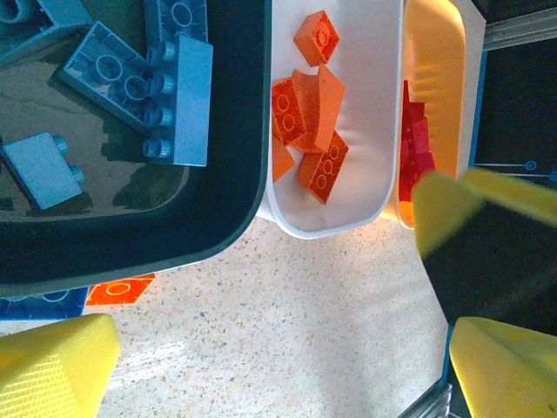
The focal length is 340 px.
If one arm comes in from the left edge of the photo and another from the right, which arm is nearer to the yellow-orange container located at (433,26), right or left? Format: JSON
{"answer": "right"}
If a hook dragged the yellow-orange container located at (433,26) horizontally until it lined up with the picture's centre, would it move left or right? Format: JSON
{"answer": "left"}
